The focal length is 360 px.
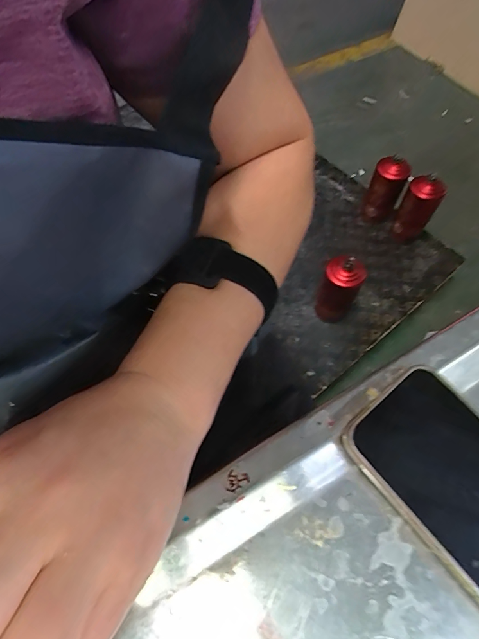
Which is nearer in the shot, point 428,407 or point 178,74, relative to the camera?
point 178,74

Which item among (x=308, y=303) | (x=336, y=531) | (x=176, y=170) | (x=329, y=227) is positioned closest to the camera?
(x=176, y=170)

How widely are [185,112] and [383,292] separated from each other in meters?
0.830

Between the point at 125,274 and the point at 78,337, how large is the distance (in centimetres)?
4.9

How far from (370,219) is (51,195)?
0.959 metres

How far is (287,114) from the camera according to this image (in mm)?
243

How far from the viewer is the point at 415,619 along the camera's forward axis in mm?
184

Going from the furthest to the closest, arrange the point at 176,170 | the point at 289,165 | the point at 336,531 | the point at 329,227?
the point at 329,227 > the point at 289,165 > the point at 336,531 > the point at 176,170

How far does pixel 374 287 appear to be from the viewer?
91.6 cm

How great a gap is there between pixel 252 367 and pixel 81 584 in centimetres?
24.5

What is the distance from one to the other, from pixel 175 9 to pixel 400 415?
9.47 inches

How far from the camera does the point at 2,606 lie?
9.4 cm

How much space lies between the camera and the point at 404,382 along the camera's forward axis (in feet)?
0.726

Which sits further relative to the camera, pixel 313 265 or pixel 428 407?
pixel 313 265

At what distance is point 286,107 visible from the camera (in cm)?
24.2

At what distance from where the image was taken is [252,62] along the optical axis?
0.210 meters

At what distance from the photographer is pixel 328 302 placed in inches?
34.73

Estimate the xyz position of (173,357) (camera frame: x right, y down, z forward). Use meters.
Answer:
(-0.035, 0.020, 0.191)

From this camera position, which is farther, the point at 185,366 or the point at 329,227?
the point at 329,227

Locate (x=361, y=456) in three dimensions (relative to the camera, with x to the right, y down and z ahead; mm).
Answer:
(69, 78, 205)

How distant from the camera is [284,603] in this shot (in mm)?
186

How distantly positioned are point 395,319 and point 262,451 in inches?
30.06

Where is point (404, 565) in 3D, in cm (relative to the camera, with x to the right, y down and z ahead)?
(8.8, 13.2, 19.4)
